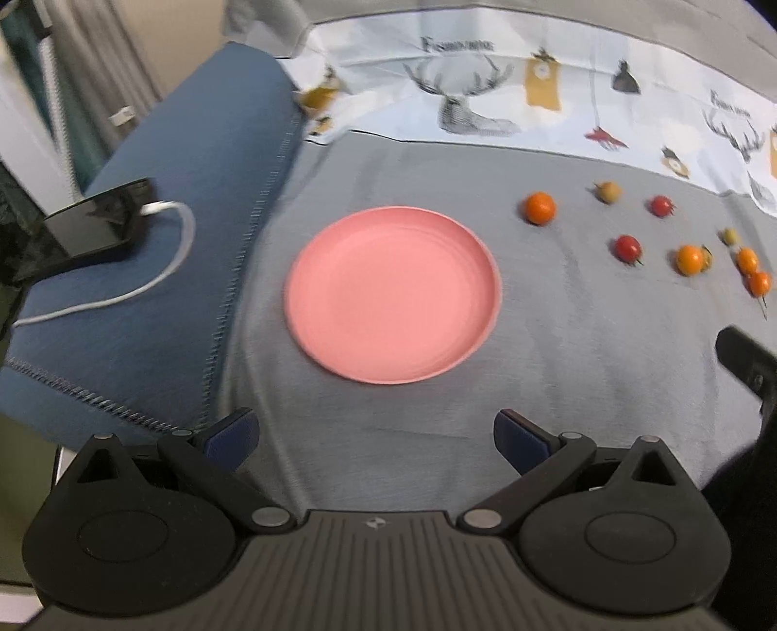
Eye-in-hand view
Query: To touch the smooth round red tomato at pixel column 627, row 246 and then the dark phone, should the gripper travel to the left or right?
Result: Left.
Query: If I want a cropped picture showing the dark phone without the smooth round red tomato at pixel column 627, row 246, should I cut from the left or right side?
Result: Right.
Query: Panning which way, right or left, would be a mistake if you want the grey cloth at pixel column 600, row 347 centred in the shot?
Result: Left.
